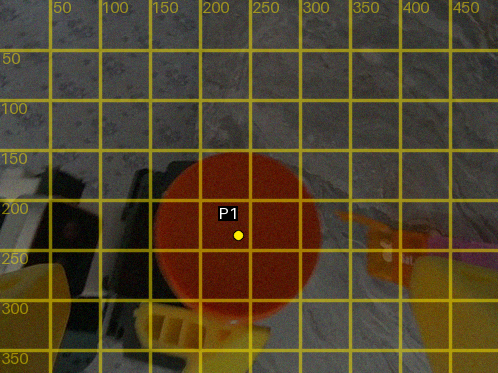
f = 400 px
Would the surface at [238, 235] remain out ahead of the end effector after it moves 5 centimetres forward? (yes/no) No
